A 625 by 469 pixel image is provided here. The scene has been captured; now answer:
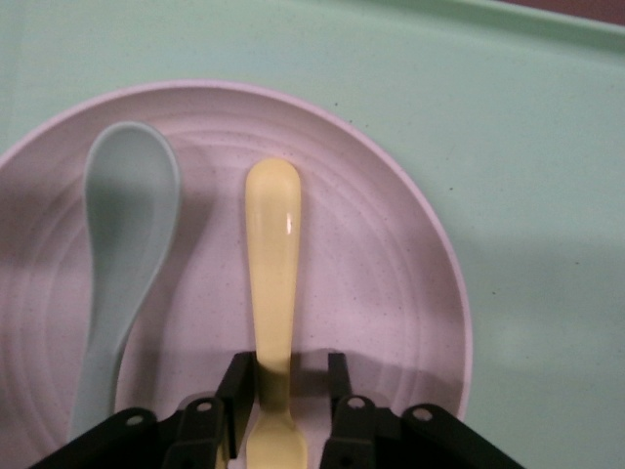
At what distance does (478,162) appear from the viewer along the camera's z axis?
161 mm

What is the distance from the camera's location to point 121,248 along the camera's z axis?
0.138 meters

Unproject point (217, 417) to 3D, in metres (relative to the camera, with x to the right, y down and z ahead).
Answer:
(-0.029, 0.054, 0.112)

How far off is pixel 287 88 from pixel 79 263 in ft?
0.361

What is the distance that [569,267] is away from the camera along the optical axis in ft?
0.538

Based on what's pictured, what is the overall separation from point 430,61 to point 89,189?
144 mm

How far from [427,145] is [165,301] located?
127 millimetres

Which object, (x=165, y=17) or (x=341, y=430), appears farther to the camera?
(x=165, y=17)

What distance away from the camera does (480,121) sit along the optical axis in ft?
0.527

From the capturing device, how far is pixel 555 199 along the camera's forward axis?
163mm

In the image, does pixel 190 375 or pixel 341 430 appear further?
pixel 190 375

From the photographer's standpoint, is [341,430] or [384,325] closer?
[341,430]

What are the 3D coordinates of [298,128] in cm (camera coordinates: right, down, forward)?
(-0.6, -4.0, 14.1)

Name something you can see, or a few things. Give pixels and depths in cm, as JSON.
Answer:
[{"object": "plate", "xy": [392, 273], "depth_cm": 15.8}, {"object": "pale yellow fork", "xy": [273, 273], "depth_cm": 14.8}, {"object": "grey-green spoon", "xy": [123, 253], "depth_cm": 13.8}, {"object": "tray", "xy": [527, 147], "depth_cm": 16.1}]

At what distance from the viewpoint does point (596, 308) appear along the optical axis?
0.165m

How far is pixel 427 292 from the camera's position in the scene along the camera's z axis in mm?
150

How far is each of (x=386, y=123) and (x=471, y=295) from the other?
0.083 metres

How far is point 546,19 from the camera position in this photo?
0.496 feet
